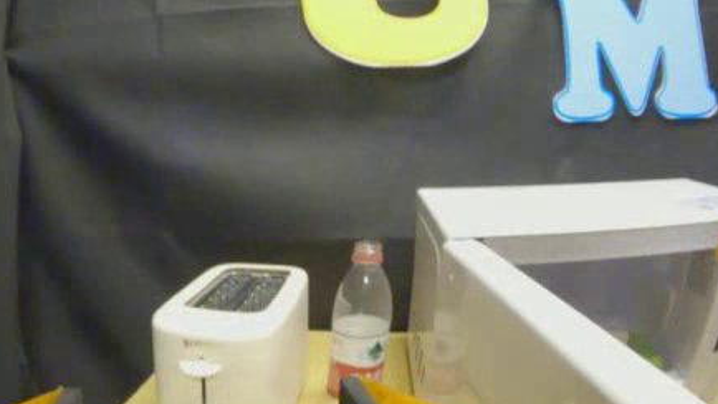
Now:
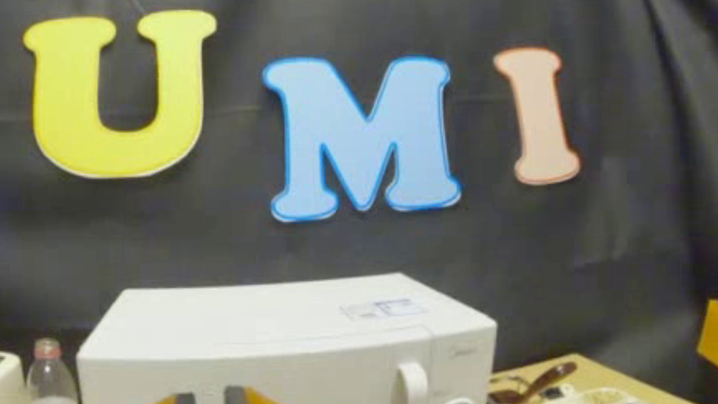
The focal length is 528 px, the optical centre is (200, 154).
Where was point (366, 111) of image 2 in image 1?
[634, 12]
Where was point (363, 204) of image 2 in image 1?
[636, 108]
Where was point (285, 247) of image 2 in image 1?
[563, 150]
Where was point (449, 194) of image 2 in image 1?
[708, 105]
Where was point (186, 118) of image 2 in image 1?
[470, 5]
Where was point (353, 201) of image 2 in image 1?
[627, 104]
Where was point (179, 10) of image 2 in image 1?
out of view
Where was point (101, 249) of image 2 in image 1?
[374, 150]
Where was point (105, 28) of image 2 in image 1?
out of view
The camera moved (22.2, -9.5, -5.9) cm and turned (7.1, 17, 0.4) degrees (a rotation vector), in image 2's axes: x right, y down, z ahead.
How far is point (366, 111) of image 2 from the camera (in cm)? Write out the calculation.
In image 1: (634, 12)
Lens distortion: too large to triangulate
Depth by eye: about 97.7 cm
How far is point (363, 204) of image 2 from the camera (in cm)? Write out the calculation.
In image 1: (636, 108)
Lens distortion: too large to triangulate
Depth by eye: about 94.0 cm
